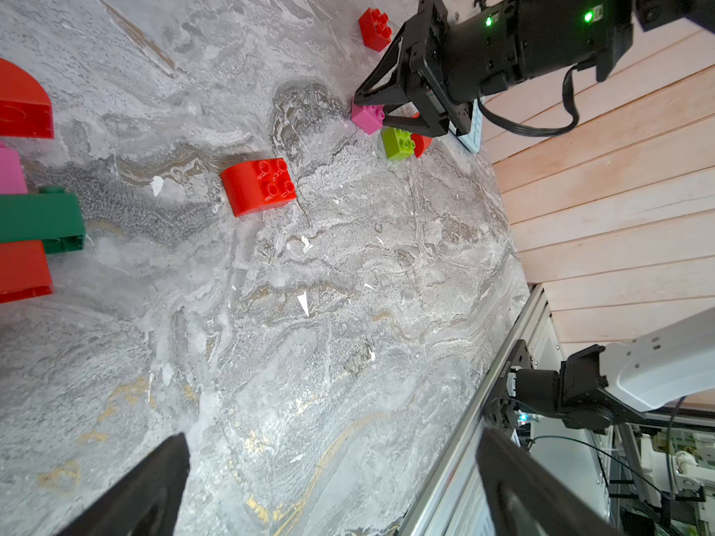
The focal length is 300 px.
**the move, not forward, that aims the claw at the pink brick at (366, 116)?**
3.6 centimetres right, 8.4 centimetres up

**What is the forward (approach-axis) distance from the jaw tips to the pink brick at (366, 116)?**
about 29.8 centimetres

